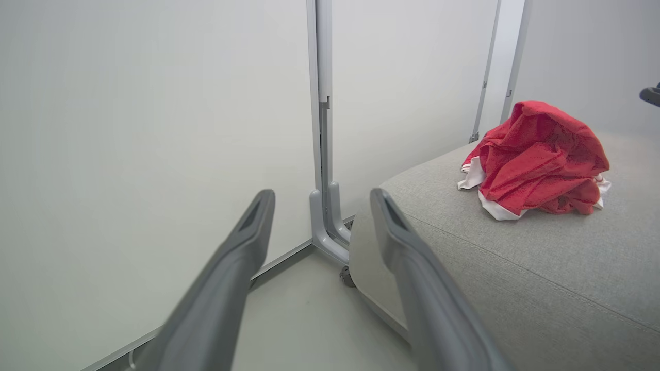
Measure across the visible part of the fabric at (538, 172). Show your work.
Physical size ≈ 16.1 cm
Edges: (500, 219), (581, 122)
Size in the image = √((581 - 500)² + (219 - 122)²) = 126 px
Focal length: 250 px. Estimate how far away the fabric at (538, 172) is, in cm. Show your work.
Depth = focal length × physical size / size in the image = 250 × 16.1 / 126 = 31.9 cm
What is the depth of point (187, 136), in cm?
47.7
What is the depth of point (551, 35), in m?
1.000
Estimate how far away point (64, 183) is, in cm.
37.0
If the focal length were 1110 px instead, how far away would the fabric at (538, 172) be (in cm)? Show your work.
Depth = focal length × physical size / size in the image = 1110 × 16.1 / 126 = 141.8 cm
